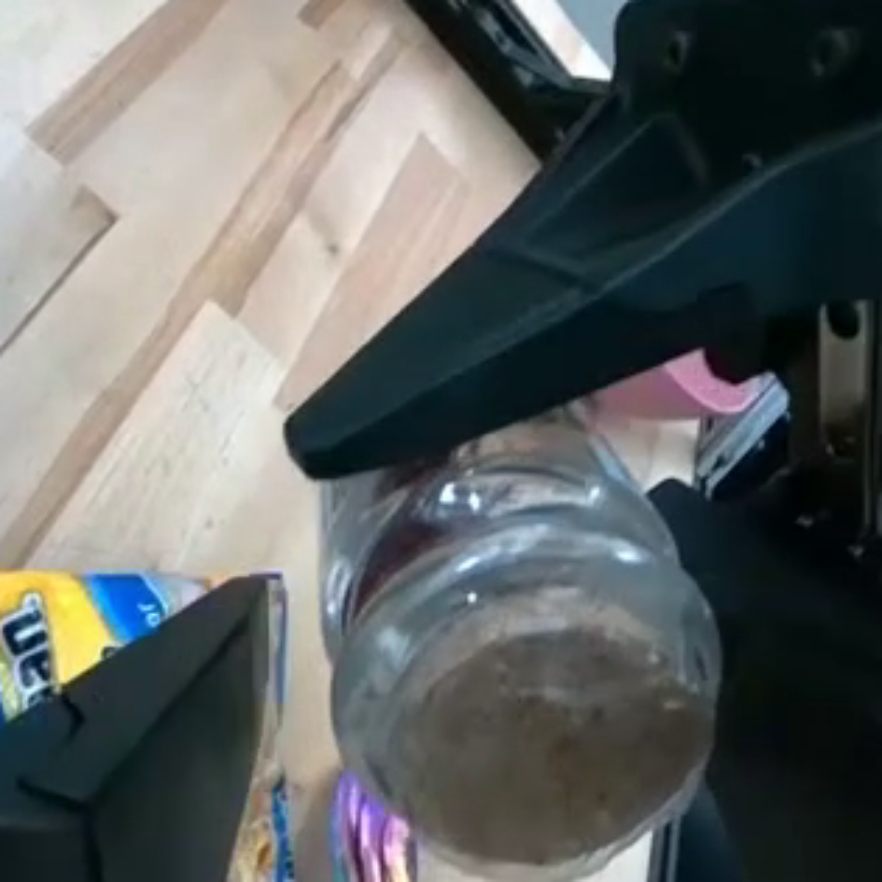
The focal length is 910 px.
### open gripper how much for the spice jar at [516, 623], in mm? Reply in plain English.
In reality, the spice jar at [516, 623] is 38 millimeters wide.

